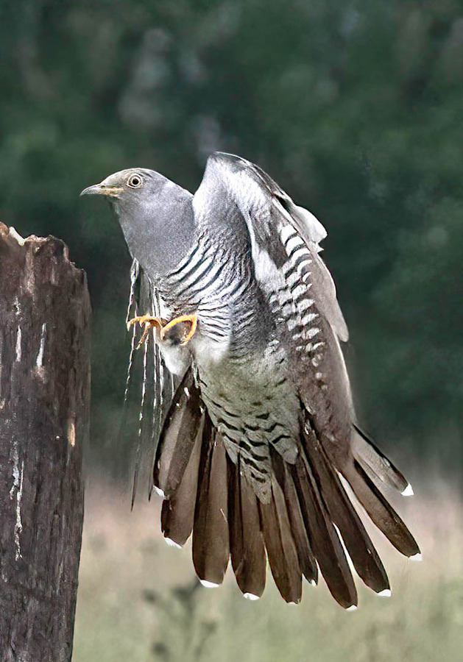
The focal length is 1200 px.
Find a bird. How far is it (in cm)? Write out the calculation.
Pixel: (254, 388)
Edges: (210, 156), (346, 608)
Apparent span = √((346 - 210)² + (608 - 156)²) = 472 px
Real span ≈ 28.5 cm
Depth = focal length · real span / apparent span = 1200 · 28.5 / 472 = 72.5 cm
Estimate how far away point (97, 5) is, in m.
0.943
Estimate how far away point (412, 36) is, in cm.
93.9
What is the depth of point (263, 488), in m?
0.746
